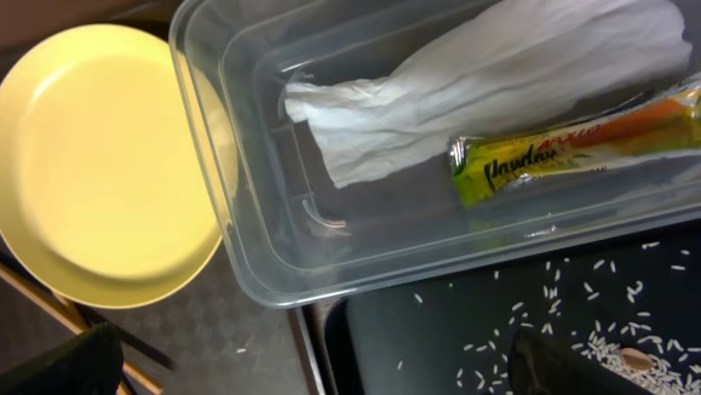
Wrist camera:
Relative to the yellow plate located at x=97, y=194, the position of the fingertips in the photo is lower.
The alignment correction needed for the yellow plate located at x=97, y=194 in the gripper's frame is 15.5 cm left and 3.2 cm down.
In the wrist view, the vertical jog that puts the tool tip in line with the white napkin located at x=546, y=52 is 6.4 cm up.
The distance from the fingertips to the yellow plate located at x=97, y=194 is 24.7 cm.
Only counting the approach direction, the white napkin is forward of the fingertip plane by 15.8 cm.
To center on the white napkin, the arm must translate right.
